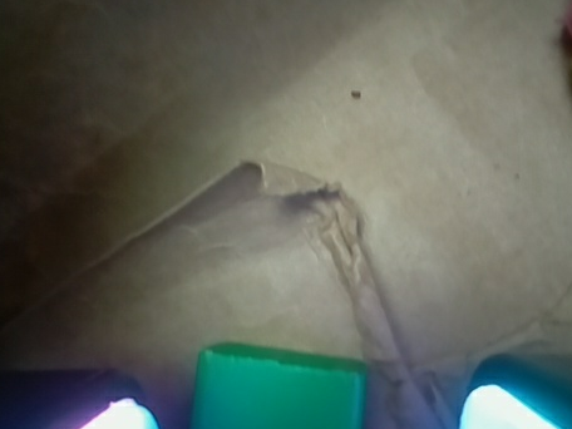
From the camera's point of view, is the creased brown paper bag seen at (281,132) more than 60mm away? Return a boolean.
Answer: true
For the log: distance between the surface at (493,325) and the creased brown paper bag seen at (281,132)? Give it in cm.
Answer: around 5.9cm
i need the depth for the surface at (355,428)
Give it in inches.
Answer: around 2.7in
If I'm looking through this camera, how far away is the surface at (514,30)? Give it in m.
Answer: around 0.089m
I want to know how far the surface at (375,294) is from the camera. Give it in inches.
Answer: around 3.3in
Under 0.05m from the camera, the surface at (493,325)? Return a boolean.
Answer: false
